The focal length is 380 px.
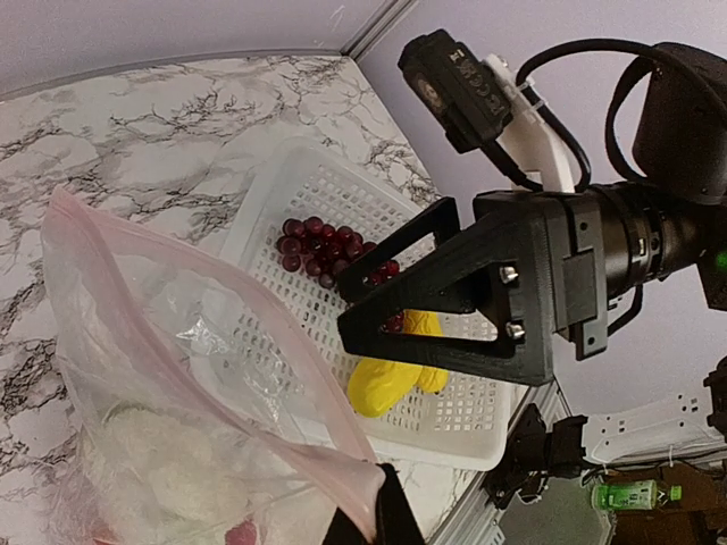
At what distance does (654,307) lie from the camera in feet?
1.71

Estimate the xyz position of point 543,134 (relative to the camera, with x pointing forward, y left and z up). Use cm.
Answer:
(13.9, -7.1, 6.0)

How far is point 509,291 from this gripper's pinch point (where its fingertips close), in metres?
0.07

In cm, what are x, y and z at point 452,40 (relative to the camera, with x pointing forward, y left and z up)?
(13.1, -3.3, 9.6)

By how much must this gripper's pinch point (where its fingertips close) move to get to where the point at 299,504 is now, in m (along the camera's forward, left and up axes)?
(0.236, 0.071, -0.168)

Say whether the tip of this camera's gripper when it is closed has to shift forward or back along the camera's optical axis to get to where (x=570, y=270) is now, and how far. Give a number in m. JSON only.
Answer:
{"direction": "forward", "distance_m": 0.031}

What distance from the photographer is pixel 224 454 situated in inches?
12.12

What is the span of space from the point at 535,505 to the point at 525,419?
0.17m

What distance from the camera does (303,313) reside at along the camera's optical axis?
413 millimetres

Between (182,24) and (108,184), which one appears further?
(182,24)

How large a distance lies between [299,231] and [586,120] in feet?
1.50

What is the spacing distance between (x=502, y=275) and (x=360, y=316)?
0.169ft

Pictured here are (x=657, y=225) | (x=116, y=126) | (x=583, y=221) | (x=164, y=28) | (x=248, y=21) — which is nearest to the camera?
(x=583, y=221)

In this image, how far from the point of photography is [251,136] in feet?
1.48

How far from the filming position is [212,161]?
40.6cm

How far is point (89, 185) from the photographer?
30.7 centimetres

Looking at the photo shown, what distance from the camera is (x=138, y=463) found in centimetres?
25.7

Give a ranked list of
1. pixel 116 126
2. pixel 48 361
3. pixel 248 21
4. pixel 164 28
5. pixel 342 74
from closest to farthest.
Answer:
pixel 48 361
pixel 116 126
pixel 164 28
pixel 248 21
pixel 342 74

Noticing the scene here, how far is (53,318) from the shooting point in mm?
255

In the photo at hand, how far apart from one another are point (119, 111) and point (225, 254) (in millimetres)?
259

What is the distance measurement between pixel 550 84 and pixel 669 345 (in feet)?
1.58

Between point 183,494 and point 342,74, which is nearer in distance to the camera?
point 183,494

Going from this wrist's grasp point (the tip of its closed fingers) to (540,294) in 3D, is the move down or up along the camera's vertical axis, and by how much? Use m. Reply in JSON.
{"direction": "up", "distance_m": 0.048}

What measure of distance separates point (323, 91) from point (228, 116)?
19.1cm

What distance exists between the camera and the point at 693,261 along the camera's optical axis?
0.16m

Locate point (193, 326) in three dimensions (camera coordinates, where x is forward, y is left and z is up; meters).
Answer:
(0.324, 0.161, -0.042)
